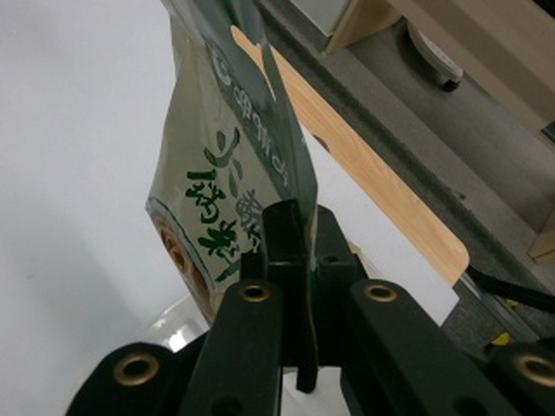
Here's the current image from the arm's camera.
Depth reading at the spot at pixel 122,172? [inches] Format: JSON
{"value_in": 14.7}
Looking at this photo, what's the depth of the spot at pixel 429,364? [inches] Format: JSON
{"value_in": 2.1}
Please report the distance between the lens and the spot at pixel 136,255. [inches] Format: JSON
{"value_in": 13.4}
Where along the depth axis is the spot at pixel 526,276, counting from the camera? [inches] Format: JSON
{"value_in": 55.2}
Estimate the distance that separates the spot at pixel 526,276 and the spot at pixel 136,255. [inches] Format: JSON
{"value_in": 58.9}
